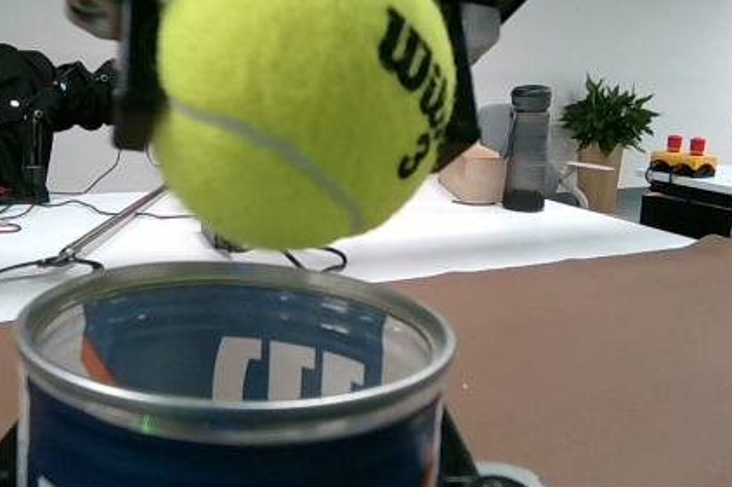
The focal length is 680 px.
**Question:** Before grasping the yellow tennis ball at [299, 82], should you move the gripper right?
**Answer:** yes

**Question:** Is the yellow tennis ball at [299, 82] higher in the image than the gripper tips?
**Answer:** yes

